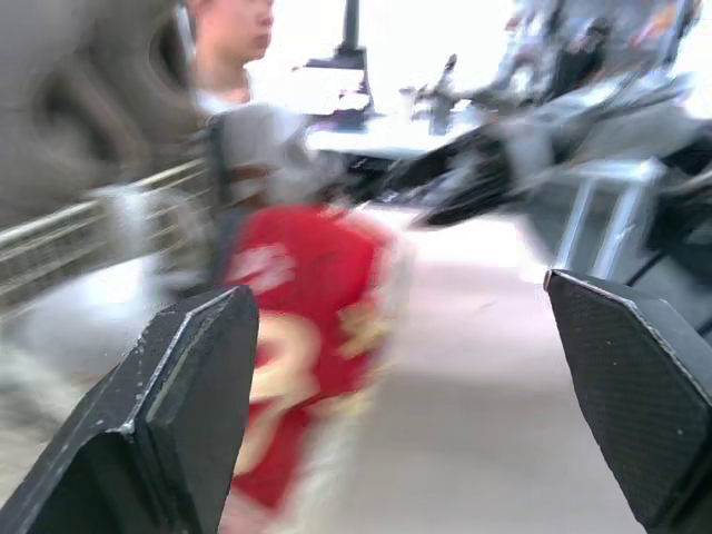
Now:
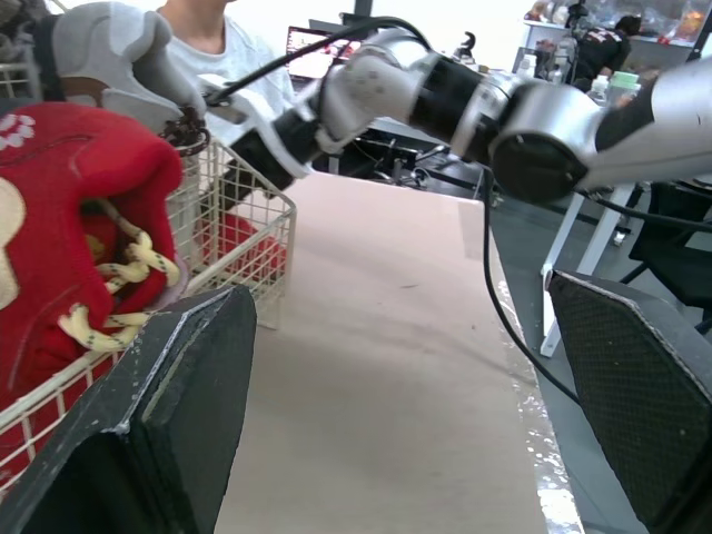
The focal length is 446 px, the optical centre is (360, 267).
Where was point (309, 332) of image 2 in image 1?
[396, 369]
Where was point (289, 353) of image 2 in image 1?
[387, 391]
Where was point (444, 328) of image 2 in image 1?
[508, 354]
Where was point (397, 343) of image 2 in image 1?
[474, 372]
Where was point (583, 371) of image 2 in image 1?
on the gripper
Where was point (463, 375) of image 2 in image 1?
[539, 395]
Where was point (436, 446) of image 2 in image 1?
[539, 460]
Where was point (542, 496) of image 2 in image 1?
hidden
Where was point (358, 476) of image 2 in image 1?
[486, 493]
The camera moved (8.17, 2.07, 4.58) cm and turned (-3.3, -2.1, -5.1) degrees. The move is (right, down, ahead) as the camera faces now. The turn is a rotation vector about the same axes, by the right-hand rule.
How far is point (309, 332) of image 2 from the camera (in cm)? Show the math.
Match in image 1: (396, 369)
Lens distortion: small
Corrected for the turn = (396, 369) rotated by (3.3, 2.1, 5.1) degrees = (404, 346)
Disparity in x = 404 - 309 = 95 px
Pixels from centre = 404 - 360 = 44 px
Depth = (focal length × move right - pixels from centre × move ahead) / disparity = (446 × 8.17 - 44 × 4.58) / 95 = (3643.82 - 201.52) / 95 = 3442.3 / 95 = 36.2 cm
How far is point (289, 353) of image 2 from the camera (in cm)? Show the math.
Match in image 1: (387, 391)
Lens distortion: small
Corrected for the turn = (387, 391) rotated by (3.3, 2.1, 5.1) degrees = (393, 367)
Disparity in x = 393 - 289 = 104 px
Pixels from centre = 393 - 360 = 33 px
Depth = (focal length × move right - pixels from centre × move ahead) / disparity = (446 × 8.17 - 33 × 4.58) / 104 = (3643.82 - 151.14) / 104 = 3492.68 / 104 = 33.6 cm
